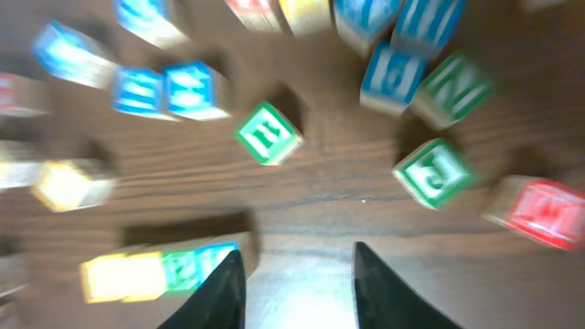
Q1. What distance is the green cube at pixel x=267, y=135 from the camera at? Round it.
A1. 19 centimetres

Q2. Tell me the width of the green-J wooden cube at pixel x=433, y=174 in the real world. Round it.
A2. 3 centimetres

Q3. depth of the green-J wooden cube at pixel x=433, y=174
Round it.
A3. 17 centimetres

